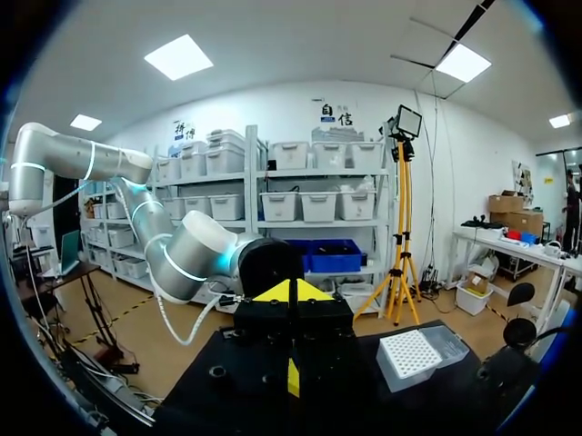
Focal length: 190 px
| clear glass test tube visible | no |
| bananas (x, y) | bananas not found |
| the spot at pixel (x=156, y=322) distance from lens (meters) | 1.27 |
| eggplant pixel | no eggplant in view |
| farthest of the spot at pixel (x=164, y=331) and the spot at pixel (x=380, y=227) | spot at pixel (x=380, y=227) |
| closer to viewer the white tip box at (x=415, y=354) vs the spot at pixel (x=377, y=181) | white tip box at (x=415, y=354) |
